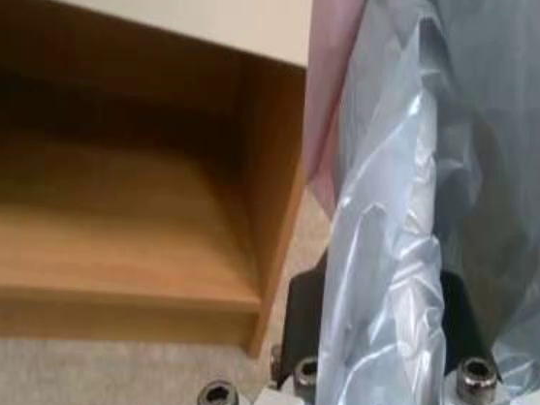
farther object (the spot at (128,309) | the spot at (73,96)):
The spot at (73,96).
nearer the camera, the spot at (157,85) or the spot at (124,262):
The spot at (124,262).
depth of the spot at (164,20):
0.358 meters.
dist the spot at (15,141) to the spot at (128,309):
0.206 meters.
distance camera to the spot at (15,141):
0.570 meters.
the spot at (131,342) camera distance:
0.522 meters.
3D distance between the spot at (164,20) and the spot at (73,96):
0.352 meters.
